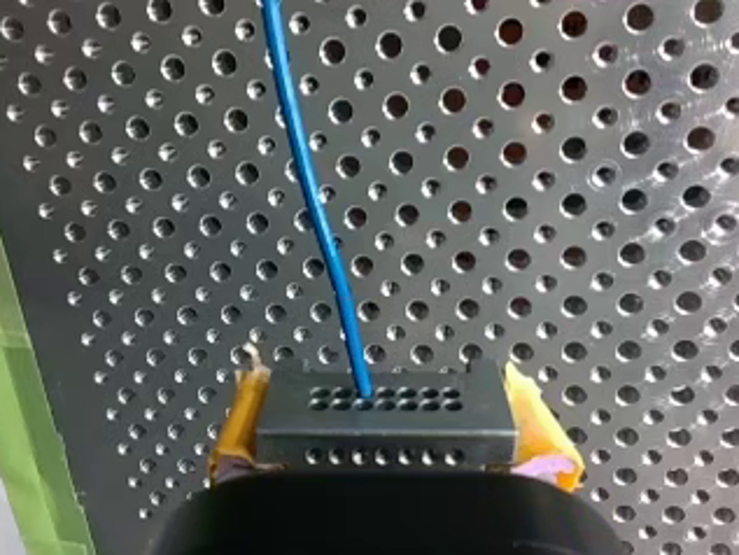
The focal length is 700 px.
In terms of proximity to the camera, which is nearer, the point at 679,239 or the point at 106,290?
the point at 679,239

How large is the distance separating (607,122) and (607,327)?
7.9 centimetres

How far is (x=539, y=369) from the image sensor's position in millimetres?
281

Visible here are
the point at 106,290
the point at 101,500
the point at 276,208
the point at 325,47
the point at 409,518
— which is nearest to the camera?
the point at 409,518

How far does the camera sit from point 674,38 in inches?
8.84

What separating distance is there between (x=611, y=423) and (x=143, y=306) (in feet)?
0.667

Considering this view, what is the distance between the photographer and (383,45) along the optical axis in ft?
0.801

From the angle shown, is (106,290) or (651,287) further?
(106,290)

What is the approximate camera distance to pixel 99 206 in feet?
0.945

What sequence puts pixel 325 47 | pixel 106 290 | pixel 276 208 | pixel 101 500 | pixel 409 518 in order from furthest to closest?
1. pixel 101 500
2. pixel 106 290
3. pixel 276 208
4. pixel 325 47
5. pixel 409 518

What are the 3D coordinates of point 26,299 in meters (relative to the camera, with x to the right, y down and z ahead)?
(-0.152, 0.010, 0.314)

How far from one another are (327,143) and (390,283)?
0.200 ft

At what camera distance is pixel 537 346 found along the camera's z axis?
0.908 ft

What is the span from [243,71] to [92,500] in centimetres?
23.6

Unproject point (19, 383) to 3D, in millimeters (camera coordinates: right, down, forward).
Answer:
(-166, 51, 336)

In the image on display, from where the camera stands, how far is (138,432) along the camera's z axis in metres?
0.338

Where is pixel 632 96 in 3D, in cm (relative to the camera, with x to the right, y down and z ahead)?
(8.7, -6.0, 23.4)

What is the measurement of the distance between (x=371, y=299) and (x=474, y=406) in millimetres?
175

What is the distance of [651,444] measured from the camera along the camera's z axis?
28.5 cm

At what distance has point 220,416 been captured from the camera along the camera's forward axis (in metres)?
0.322

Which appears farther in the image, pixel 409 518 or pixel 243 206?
pixel 243 206

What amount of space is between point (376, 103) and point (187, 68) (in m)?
0.070

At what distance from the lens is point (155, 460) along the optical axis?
0.340 m
